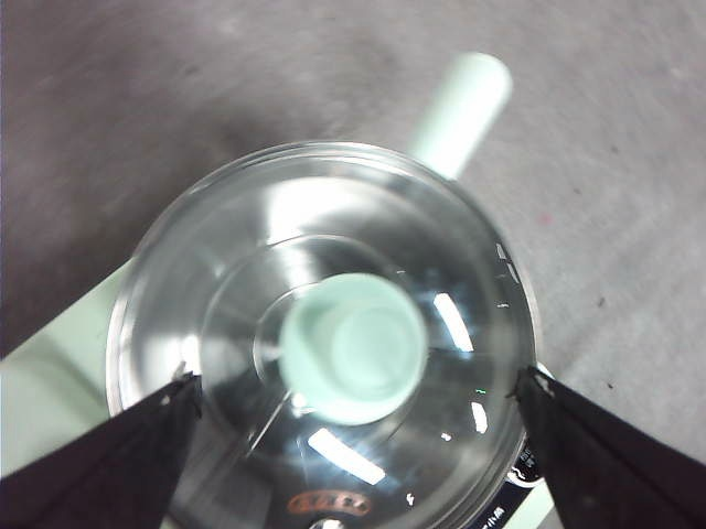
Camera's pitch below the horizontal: 75°
